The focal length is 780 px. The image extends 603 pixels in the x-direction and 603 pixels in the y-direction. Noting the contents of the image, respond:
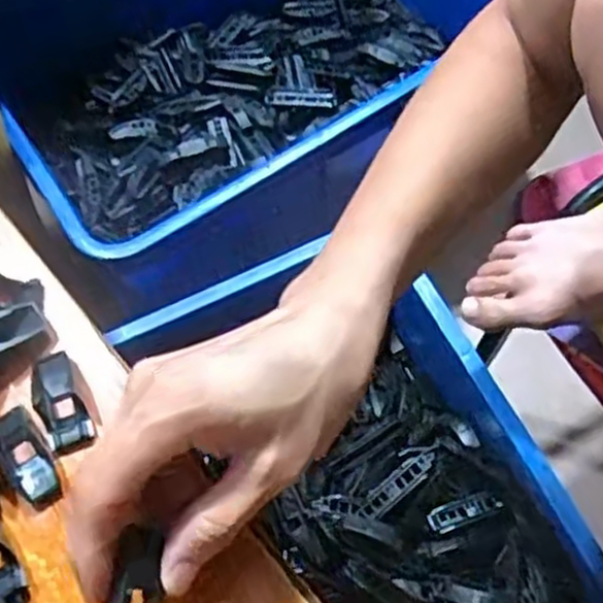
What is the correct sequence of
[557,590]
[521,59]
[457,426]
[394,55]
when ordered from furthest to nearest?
[394,55] > [457,426] > [557,590] > [521,59]

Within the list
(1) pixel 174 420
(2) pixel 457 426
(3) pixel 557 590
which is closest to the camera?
(1) pixel 174 420

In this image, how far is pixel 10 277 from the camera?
0.36m

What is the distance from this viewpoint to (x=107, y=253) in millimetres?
710

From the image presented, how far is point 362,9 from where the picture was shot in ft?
3.48

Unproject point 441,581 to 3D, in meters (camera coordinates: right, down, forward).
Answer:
(0.109, 0.218, 0.603)

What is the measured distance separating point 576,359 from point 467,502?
5.83 inches

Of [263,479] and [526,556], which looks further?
[526,556]

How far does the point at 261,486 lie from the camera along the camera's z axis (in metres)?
0.26

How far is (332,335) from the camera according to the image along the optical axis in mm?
274

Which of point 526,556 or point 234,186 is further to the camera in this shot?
point 234,186

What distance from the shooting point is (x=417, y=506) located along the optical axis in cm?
62.2

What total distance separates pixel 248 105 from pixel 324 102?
0.255ft

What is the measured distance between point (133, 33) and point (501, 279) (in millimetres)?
673

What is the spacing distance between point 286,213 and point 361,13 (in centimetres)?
41.2

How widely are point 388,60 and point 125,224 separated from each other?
421 millimetres

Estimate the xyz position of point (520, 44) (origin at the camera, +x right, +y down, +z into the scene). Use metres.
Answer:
(0.100, -0.117, 0.352)

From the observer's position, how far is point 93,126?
32.59 inches

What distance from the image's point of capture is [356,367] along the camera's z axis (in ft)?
0.90

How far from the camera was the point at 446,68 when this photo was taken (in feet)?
1.23

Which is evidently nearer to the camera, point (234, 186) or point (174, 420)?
point (174, 420)

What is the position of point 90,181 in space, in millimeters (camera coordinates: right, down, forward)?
(-216, -122, 795)

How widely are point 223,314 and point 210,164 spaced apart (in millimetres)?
179
